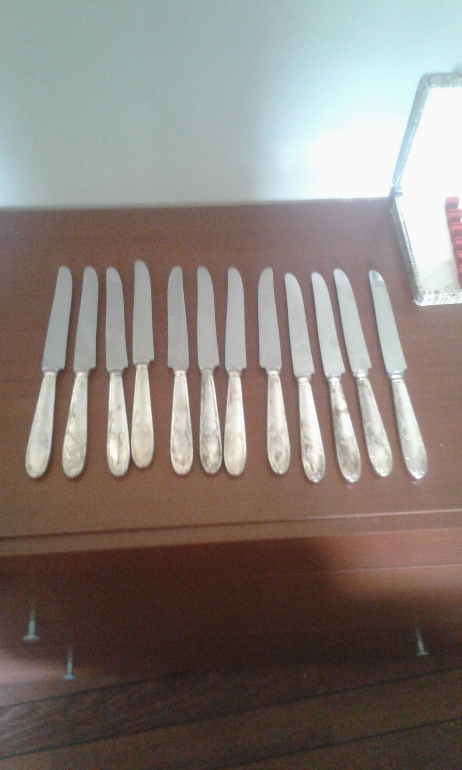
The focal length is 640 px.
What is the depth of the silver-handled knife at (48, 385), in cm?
62.1
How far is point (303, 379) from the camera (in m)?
0.621
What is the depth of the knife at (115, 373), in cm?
62.3
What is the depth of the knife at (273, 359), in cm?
63.0
